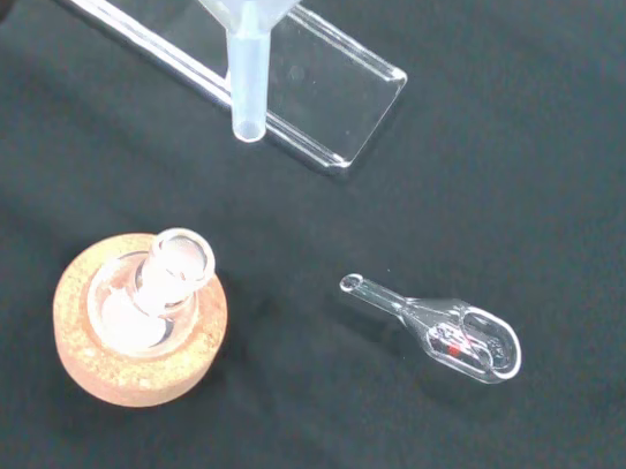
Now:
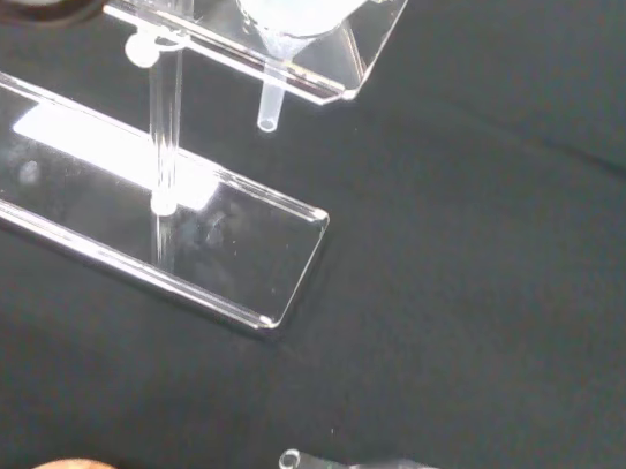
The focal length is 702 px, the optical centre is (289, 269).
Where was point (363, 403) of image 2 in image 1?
[421, 251]
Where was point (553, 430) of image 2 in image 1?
[592, 307]
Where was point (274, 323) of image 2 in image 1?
[346, 162]
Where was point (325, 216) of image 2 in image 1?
[403, 76]
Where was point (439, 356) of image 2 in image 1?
[496, 224]
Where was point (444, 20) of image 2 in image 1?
out of view
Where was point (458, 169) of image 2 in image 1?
[532, 61]
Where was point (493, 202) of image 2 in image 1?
[562, 97]
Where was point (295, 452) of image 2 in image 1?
[358, 276]
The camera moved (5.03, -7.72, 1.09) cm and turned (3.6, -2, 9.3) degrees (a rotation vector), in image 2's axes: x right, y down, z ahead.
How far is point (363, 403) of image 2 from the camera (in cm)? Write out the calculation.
Same point in image 1: (421, 251)
Lens distortion: small
Without the rotation = (421, 251) rotated by (-3.6, 2, -9.3) degrees = (445, 272)
Parallax in y = 272 - 403 = -131 px
Pixels from centre = 272 - 269 = 3 px
Depth = (focal length · move down - pixels from centre · move ahead) / parallax = (702 · (-7.72) - 3 · 1.09) / (-131) = (-5419.44 - 3.27) / (-131) = -5422.71 / (-131) = 41.4 cm
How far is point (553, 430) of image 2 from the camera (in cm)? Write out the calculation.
Same point in image 1: (592, 307)
Lens distortion: small
Without the rotation = (592, 307) rotated by (-3.6, 2, -9.3) degrees = (628, 300)
Parallax in y = 300 - 430 = -130 px
Pixels from centre = 300 - 269 = 31 px
Depth = (focal length · move down - pixels from centre · move ahead) / parallax = (702 · (-7.72) - 31 · 1.09) / (-130) = (-5419.44 - 33.79) / (-130) = -5453.23 / (-130) = 41.9 cm
